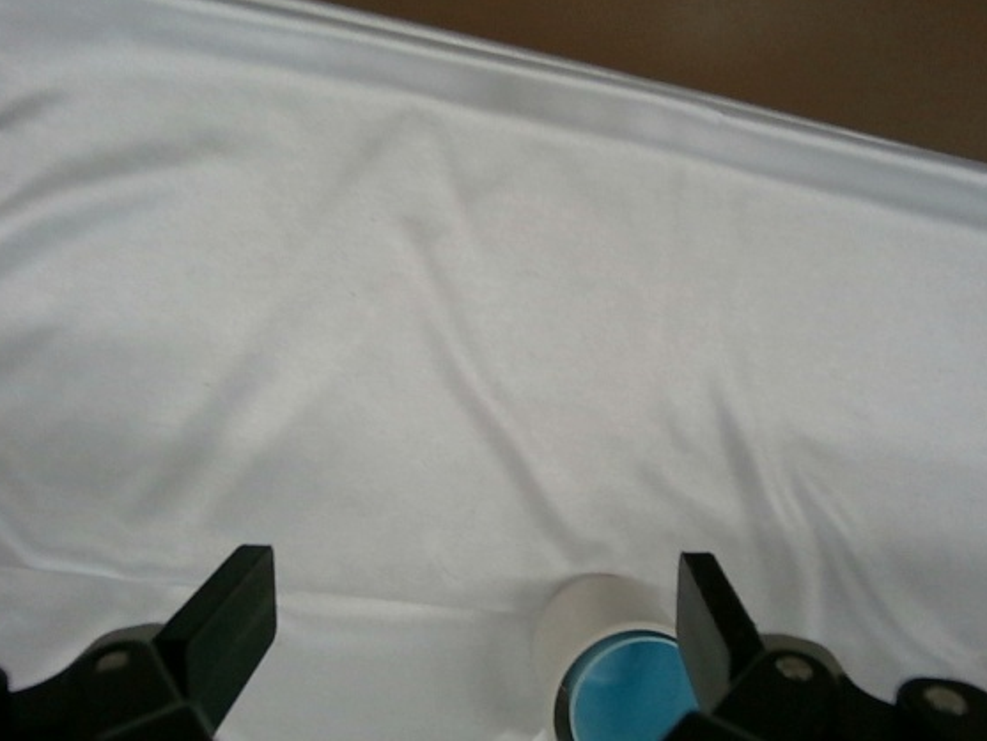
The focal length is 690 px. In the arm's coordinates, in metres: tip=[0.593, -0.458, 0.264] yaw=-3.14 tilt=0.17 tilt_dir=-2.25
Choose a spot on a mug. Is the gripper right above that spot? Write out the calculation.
Mug: at (601, 621)
Going straight down, the gripper lands at: (459, 442)
Offset right in the picture ≈ 0.073 m
Offset up in the picture ≈ -0.089 m
Picture right, in the arm's axes = (cos(yaw), sin(yaw)) = (cos(-3.14), sin(-3.14)) = (-1.000, -0.002)
Picture up, in the arm's axes = (-sin(yaw), cos(yaw)) = (0.002, -1.000)
Move = offset right · picture right + offset up · picture up = 0.073 · (-1.000, -0.002) + (-0.089) · (0.002, -1.000) = (-0.073, 0.089) m
Target = tip + move = (0.593, -0.458) + (-0.073, 0.089) = (0.520, -0.369) m
Length of the move = √((-0.073)² + 0.089²) = 0.115 m
Lined up (within 0.02 m)? 0.115 ≥ 0.02, so no
